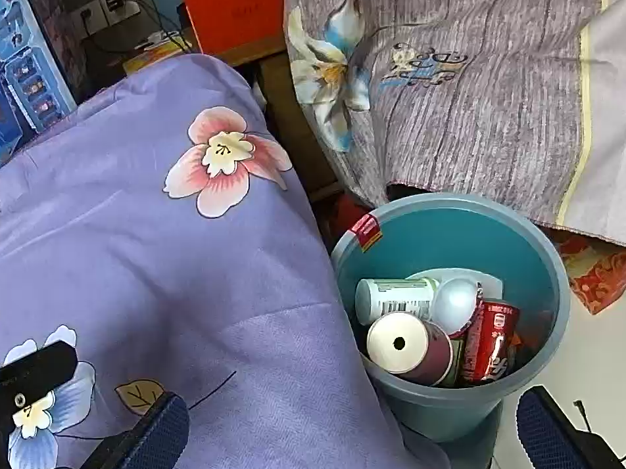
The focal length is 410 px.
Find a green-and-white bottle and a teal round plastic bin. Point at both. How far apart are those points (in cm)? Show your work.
Green-and-white bottle: at (399, 299), depth ≈ 41.6 cm
Teal round plastic bin: at (547, 266), depth ≈ 36.7 cm
Offset in the image plane ≈ 14.7 cm
Depth offset = 41.6 − 36.7 = 4.9 cm
Straight-line distance = √(offset in the image plane² + depth offset²) = √(14.7² + 4.9²) = 15.5 cm
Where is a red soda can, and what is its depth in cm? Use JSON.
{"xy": [491, 345], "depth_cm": 39.3}
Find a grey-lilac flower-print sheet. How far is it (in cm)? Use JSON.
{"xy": [557, 56], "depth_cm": 41.1}
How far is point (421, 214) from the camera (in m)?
0.44
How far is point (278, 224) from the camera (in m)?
0.34
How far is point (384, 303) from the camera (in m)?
0.41
